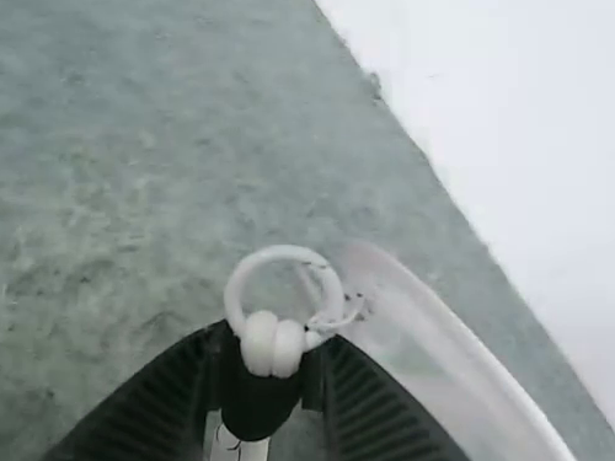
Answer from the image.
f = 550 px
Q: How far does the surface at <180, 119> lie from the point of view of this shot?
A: 363mm
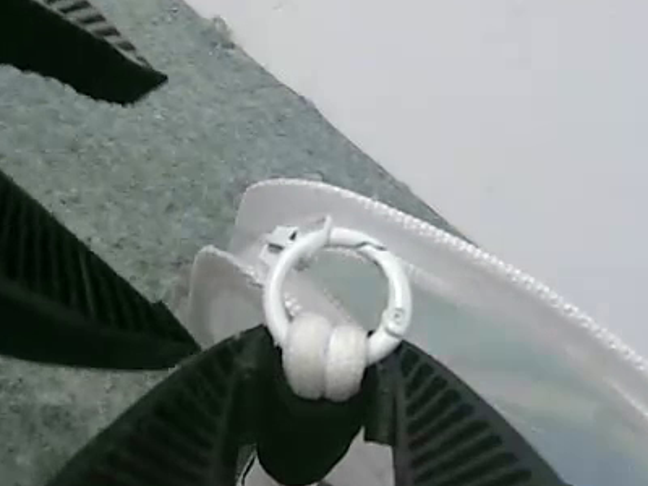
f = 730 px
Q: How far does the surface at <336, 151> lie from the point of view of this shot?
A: 513mm
